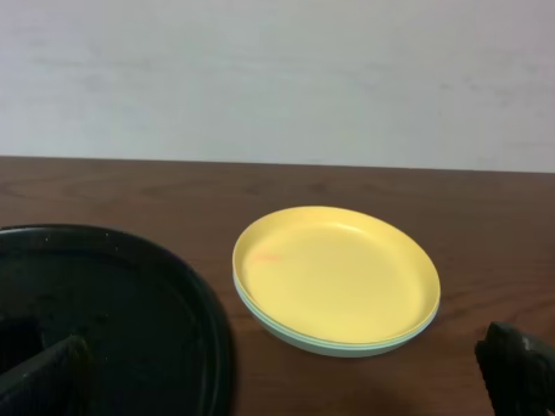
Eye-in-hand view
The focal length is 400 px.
(1) How far the fingers are from the yellow plate at <336, 274>?
Solution: 28.9 centimetres.
